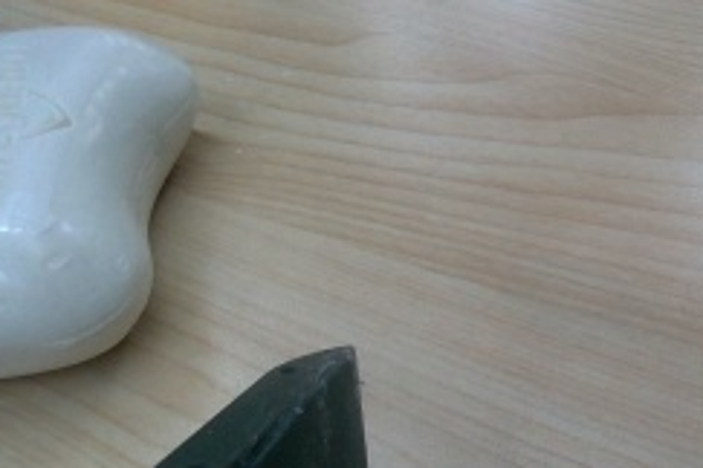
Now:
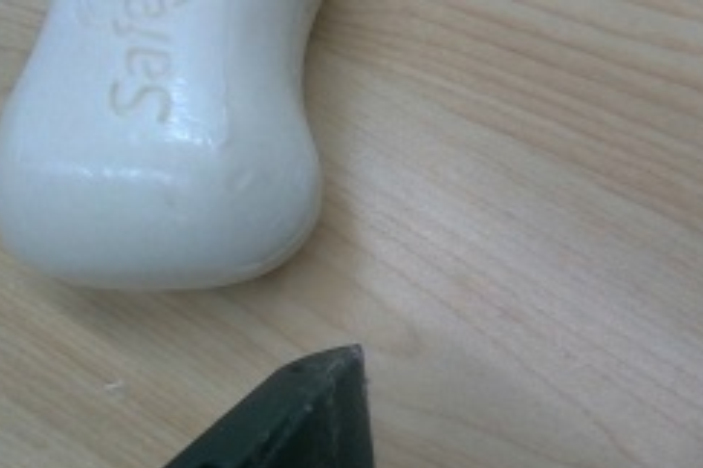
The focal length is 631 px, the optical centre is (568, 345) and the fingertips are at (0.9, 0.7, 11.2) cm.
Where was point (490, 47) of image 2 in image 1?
[328, 177]
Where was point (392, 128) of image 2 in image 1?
[235, 242]
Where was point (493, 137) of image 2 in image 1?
[327, 240]
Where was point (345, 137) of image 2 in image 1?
[192, 253]
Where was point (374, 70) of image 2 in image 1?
[225, 203]
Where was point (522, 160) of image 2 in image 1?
[353, 255]
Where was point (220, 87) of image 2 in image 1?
[48, 191]
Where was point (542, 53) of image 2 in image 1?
[374, 177]
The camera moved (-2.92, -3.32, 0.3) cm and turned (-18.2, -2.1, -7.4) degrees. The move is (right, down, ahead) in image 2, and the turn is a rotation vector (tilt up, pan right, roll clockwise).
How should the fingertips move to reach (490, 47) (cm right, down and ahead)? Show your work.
Match in image 1: (328, 177)
Lens distortion: small
With the camera's turn undone = (328, 177) rotated by (18.2, 2.1, 7.4) degrees = (359, -97)
Parallax in y = -97 - 47 = -144 px
Pixels from centre = -97 - 345 = -442 px
Depth = (focal length * move down - pixels from centre * move ahead) / parallax = (631 * (-3.32) - (-442) * 0.3) / (-144) = (-2094.92 - (-132.6)) / (-144) = -1962.32 / (-144) = 13.6 cm
Right of the camera = (x - centre x) * depth / focal length = (490 - 568) * 13.6 / 631 = -1.7 cm
Down from the camera = (y - centre y) * depth / focal length = (47 - 345) * 13.6 / 631 = -6.4 cm
Offset = (right, down, depth) - fingertips = (-1.7, -6.4, 13.6) - (0.9, 0.7, 11.2) = (-2.6, -7.1, 2.4) cm
Between the fingers? no
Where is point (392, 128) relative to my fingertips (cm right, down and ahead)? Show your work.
Match in image 1: (235, 242)
Lens distortion: small
With the camera's turn undone = (235, 242) rotated by (18.2, 2.1, 7.4) degrees = (257, -26)
Parallax in y = -26 - 128 = -154 px
Pixels from centre = -26 - 345 = -371 px
Depth = (focal length * move down - pixels from centre * move ahead) / parallax = (631 * (-3.32) - (-371) * 0.3) / (-154) = (-2094.92 - (-111.3)) / (-154) = -1983.62 / (-154) = 12.9 cm
Right of the camera = (x - centre x) * depth / focal length = (392 - 568) * 12.9 / 631 = -3.6 cm
Down from the camera = (y - centre y) * depth / focal length = (128 - 345) * 12.9 / 631 = -4.4 cm
Offset = (right, down, depth) - fingertips = (-3.6, -4.4, 12.9) - (0.9, 0.7, 11.2) = (-4.5, -5.1, 1.7) cm
Between the fingers? no
